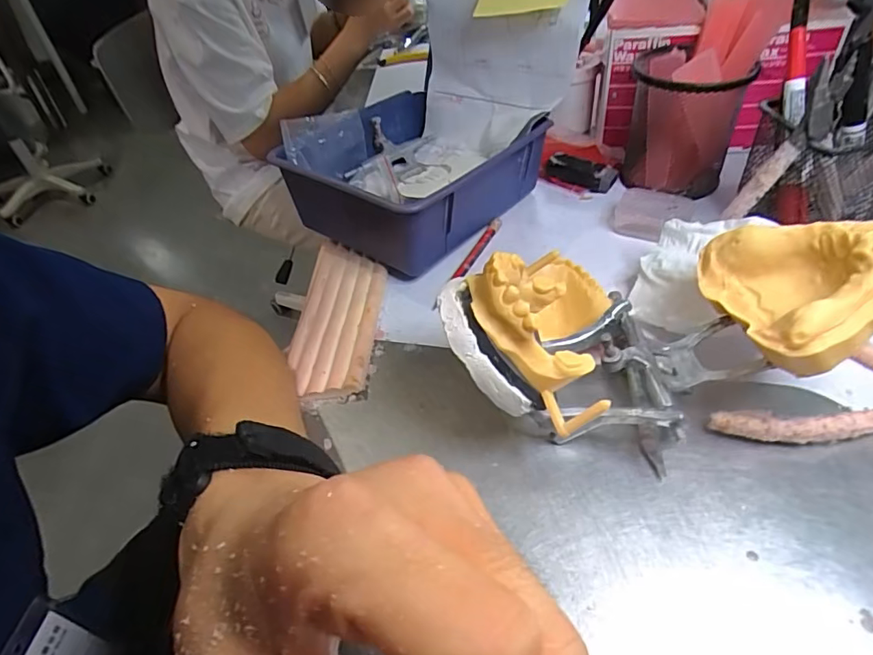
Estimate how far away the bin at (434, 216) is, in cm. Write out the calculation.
Edges: (314, 231), (547, 118)
Real size ≈ 21.4 cm
Apparent size = √((547 - 314)² + (231 - 118)²) = 259 px
Focal length ≈ 530 px
Distance = focal length · real size / apparent size = 530 · 21.4 / 259 = 43.8 cm
